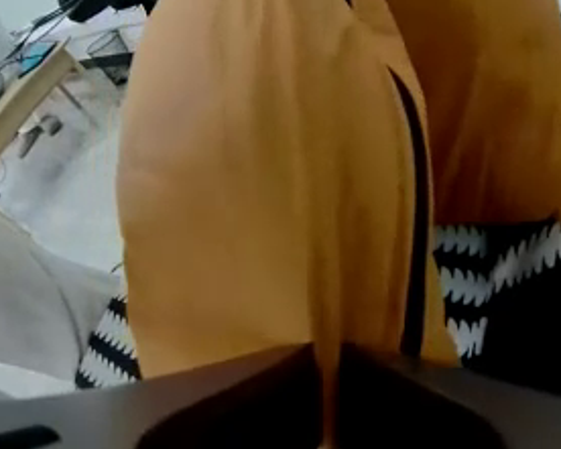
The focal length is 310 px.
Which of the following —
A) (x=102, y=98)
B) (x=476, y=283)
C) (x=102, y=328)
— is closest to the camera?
(x=476, y=283)

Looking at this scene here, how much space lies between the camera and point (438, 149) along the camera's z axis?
247 mm

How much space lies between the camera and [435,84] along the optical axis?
0.219 m

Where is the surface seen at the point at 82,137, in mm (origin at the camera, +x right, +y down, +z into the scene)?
(-1231, -509, 1738)

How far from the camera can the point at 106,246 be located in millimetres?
1168

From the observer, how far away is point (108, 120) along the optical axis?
1688 millimetres

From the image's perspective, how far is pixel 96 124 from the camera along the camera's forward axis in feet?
5.687

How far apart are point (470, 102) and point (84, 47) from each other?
233.9cm

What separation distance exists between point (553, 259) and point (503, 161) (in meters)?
0.100

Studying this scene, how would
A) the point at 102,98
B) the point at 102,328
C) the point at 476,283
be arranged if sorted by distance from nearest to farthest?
1. the point at 476,283
2. the point at 102,328
3. the point at 102,98

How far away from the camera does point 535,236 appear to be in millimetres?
242

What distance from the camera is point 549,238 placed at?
21.8 cm

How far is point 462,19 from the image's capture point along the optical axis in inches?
7.08

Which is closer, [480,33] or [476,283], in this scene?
[480,33]

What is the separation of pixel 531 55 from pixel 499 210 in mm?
142

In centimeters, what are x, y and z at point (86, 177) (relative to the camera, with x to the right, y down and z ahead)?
(-100.1, -22.2, 148.4)

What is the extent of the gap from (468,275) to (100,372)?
552 millimetres

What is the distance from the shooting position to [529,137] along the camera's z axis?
188mm

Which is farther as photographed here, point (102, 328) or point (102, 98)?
point (102, 98)

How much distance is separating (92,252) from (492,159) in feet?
4.463

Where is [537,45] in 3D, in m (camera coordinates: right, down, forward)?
(0.190, -0.134, 0.160)

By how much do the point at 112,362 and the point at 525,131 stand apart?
1.942ft

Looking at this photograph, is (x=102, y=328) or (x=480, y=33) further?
(x=102, y=328)
